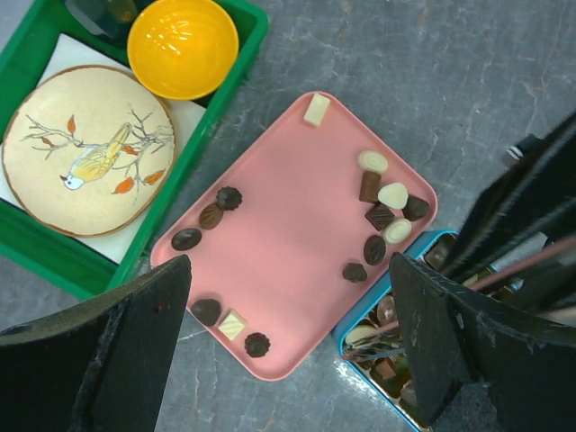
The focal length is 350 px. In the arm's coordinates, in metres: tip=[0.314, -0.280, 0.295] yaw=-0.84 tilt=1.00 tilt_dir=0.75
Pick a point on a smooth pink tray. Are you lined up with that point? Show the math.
Smooth pink tray: at (276, 254)
Where the gripper would land if lowered vertically: (299, 259)
Offset right in the picture ≈ -0.027 m
Offset up in the picture ≈ 0.006 m
Picture right, in the arm's axes = (cos(yaw), sin(yaw)) = (cos(-0.84), sin(-0.84)) = (0.667, -0.745)
Picture up, in the arm's axes = (-sin(yaw), cos(yaw)) = (0.745, 0.667)
Move = offset right × picture right + offset up × picture up = -0.027 × (0.667, -0.745) + 0.006 × (0.745, 0.667) = (-0.014, 0.024) m
Target = tip + move = (0.314, -0.280) + (-0.014, 0.024) = (0.300, -0.256) m
Length of the move = √((-0.014)² + 0.024²) = 0.028 m
Lined up (within 0.02 m)? 0.028 ≥ 0.02, so no
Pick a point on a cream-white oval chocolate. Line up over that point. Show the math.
Cream-white oval chocolate: at (371, 161)
Where the gripper would land if lowered vertically: (299, 259)
Offset right in the picture ≈ 0.089 m
Offset up in the picture ≈ 0.117 m
Picture right, in the arm's axes = (cos(yaw), sin(yaw)) = (cos(-0.84), sin(-0.84)) = (0.667, -0.745)
Picture up, in the arm's axes = (-sin(yaw), cos(yaw)) = (0.745, 0.667)
Move = offset right × picture right + offset up × picture up = 0.089 × (0.667, -0.745) + 0.117 × (0.745, 0.667) = (0.147, 0.012) m
Target = tip + move = (0.314, -0.280) + (0.147, 0.012) = (0.461, -0.268) m
Length of the move = √(0.147² + 0.012²) = 0.147 m
Lined up before moving (within 0.02 m)? 0.147 ≥ 0.02, so no
